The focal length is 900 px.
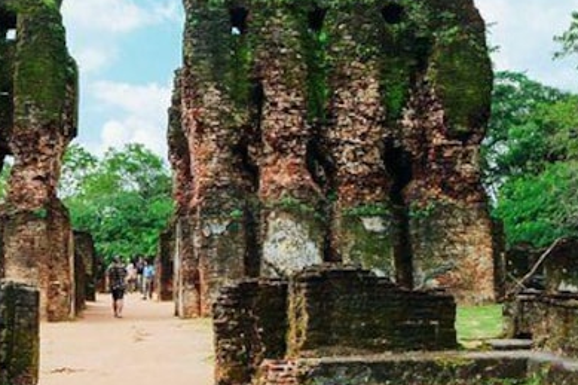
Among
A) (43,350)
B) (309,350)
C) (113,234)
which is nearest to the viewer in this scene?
(309,350)

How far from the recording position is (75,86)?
2418cm

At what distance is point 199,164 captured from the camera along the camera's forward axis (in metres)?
23.2

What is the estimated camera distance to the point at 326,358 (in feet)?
33.1

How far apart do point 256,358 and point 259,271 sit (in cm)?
1157

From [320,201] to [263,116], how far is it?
2.65m

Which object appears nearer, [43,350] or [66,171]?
[43,350]

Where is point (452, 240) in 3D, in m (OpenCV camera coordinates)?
(4.03, 1.22, 23.22)

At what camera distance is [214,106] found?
23.2m

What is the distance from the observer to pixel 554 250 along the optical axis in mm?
25330

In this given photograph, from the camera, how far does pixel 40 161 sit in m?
21.8

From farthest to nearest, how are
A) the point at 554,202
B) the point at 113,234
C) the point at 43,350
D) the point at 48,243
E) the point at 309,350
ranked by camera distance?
the point at 113,234 → the point at 554,202 → the point at 48,243 → the point at 43,350 → the point at 309,350

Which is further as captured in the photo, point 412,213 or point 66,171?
point 66,171

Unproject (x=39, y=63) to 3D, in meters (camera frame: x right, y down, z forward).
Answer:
(-6.24, -3.26, 22.12)

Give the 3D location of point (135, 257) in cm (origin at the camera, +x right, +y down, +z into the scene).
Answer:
(-792, 337, 4587)

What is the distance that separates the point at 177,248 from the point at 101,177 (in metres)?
31.4

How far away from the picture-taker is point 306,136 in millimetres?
23472

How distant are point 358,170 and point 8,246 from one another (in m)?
9.07

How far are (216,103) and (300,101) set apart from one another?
7.14ft

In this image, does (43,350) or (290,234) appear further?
(290,234)

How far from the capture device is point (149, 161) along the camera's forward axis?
54342mm

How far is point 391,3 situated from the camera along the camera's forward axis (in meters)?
24.9

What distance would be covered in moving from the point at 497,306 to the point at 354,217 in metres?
4.00
